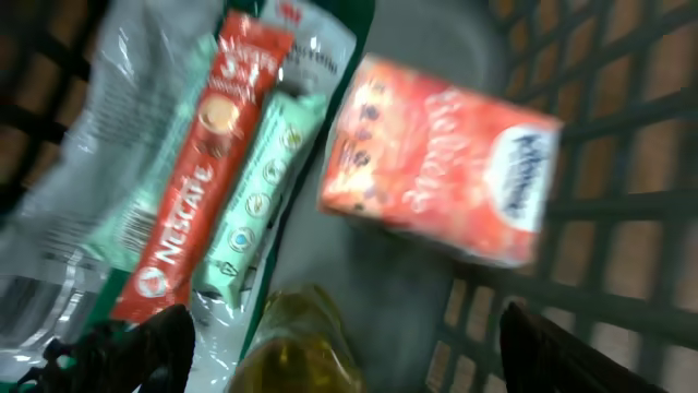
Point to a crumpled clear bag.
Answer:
(120, 164)

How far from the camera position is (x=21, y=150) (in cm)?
16.4

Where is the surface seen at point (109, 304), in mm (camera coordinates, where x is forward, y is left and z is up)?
(180, 123, -55)

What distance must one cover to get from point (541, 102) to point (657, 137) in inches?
2.93

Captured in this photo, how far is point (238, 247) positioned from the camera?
174 millimetres

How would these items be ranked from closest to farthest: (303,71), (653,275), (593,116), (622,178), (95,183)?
(653,275), (622,178), (593,116), (95,183), (303,71)

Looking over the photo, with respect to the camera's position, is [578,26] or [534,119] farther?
[578,26]

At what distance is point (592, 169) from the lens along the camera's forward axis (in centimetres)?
14.2

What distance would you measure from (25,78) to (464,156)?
0.19m

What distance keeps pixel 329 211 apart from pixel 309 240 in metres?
0.10

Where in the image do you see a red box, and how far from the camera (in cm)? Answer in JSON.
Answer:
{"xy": [436, 174], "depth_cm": 11.3}

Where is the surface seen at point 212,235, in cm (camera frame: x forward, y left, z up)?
(16.9, 6.6, -1.8)

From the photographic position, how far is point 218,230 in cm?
17.2

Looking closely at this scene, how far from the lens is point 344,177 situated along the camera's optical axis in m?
0.11

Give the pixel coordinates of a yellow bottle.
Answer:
(301, 349)

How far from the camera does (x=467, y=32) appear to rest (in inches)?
9.51

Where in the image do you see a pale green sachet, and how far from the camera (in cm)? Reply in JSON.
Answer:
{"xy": [257, 197], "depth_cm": 17.7}

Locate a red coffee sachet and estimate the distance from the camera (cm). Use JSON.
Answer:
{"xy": [197, 187], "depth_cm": 16.3}

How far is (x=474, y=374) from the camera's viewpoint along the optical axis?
169 millimetres

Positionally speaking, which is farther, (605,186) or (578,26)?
(578,26)

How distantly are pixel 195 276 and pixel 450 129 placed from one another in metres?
0.14

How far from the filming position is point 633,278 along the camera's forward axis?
0.11m
